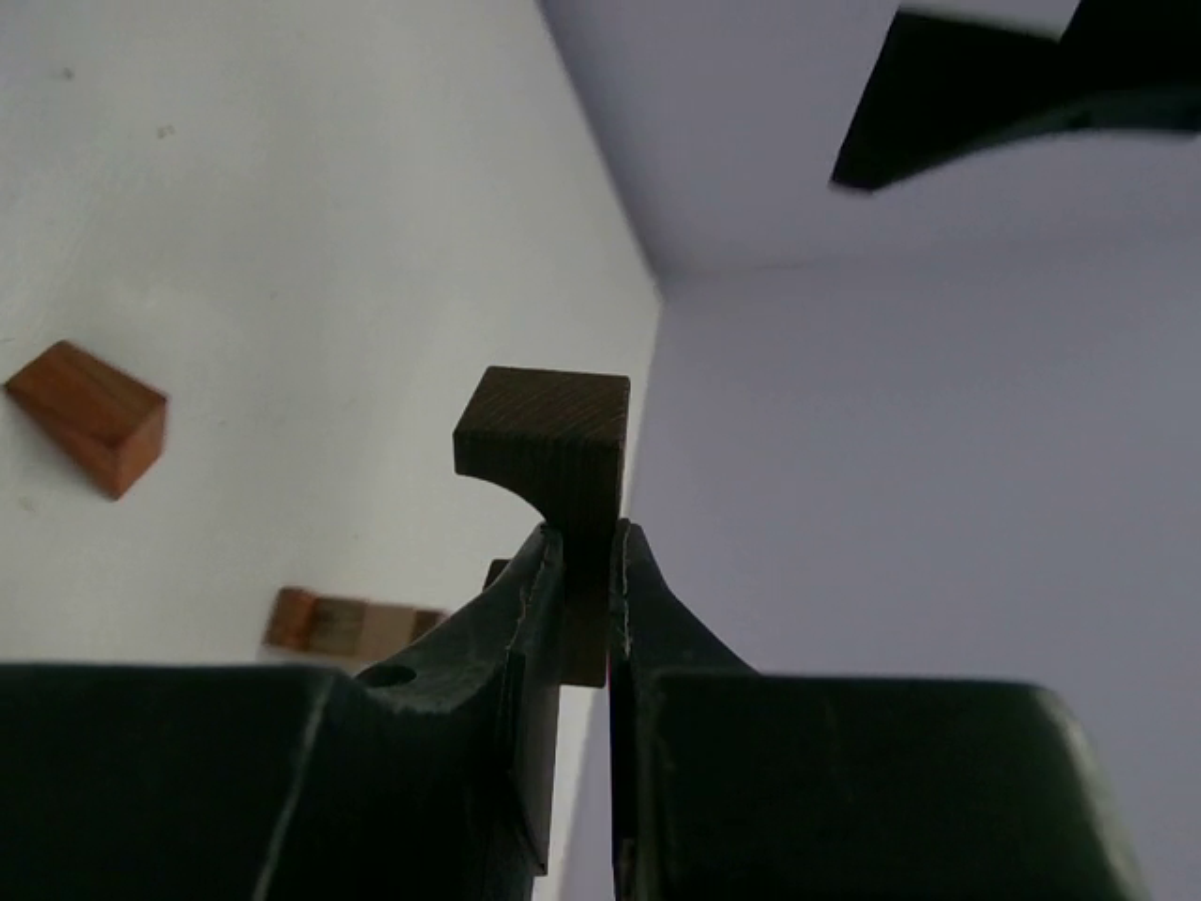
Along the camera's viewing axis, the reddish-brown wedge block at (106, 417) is 26.6 centimetres out.
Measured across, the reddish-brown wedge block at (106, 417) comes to 3.4 centimetres.
